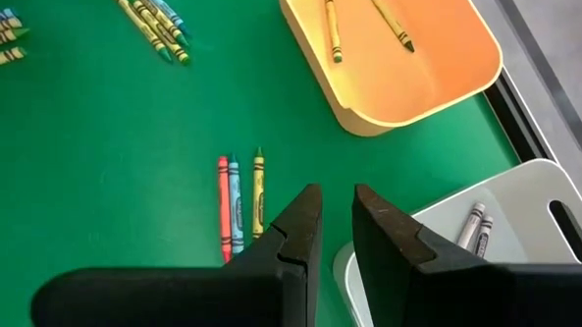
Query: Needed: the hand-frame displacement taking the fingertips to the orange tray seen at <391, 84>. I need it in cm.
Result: right 7.1, up 0.3, forward 23.7
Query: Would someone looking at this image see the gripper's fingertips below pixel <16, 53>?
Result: yes
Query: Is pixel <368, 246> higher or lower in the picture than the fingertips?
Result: lower
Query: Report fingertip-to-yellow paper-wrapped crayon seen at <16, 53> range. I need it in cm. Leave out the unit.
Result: 34.2
